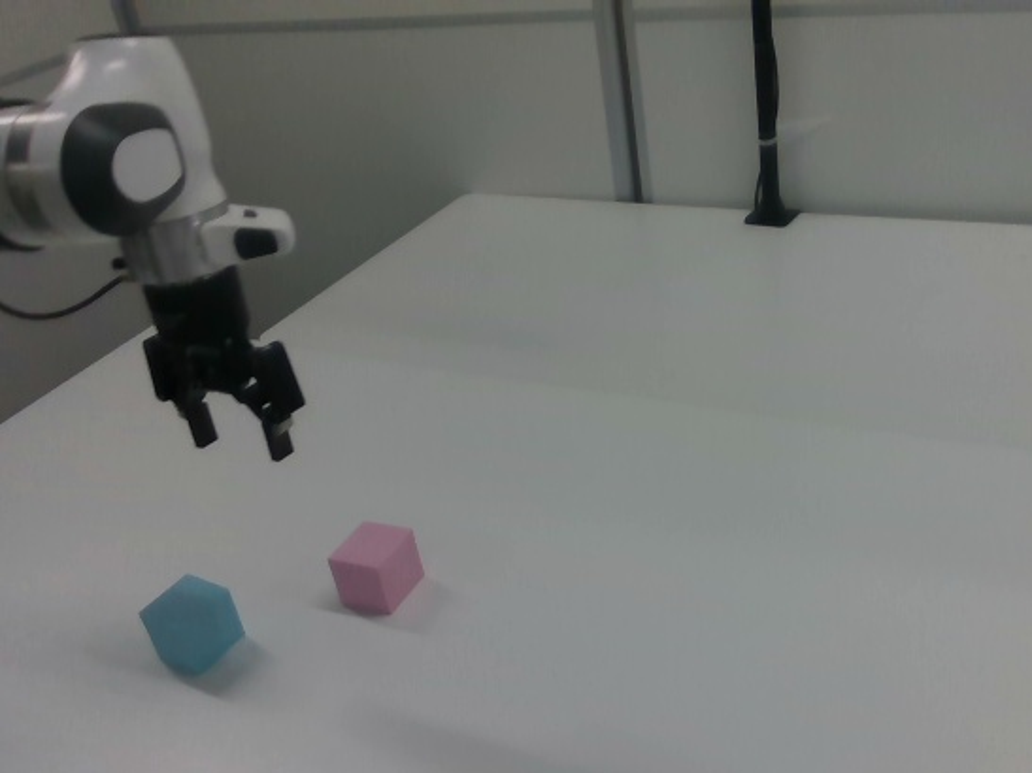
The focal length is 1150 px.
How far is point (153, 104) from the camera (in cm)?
82.8
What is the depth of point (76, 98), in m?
0.78
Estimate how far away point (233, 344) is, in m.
0.93
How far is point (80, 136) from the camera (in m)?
0.76
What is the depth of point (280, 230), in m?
0.91
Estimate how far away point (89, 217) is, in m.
0.77
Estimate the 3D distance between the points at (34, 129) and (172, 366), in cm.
27.5
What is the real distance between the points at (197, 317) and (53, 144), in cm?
18.6
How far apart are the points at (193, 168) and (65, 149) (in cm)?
12.4
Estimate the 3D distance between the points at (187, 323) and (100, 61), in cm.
20.3
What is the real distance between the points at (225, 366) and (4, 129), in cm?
24.6
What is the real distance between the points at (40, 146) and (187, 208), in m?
0.13
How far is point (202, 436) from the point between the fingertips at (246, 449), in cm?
4.6
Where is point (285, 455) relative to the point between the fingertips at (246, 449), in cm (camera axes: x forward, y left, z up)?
-2.4, -4.2, -0.5
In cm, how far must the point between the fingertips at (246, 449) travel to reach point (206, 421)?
4.9
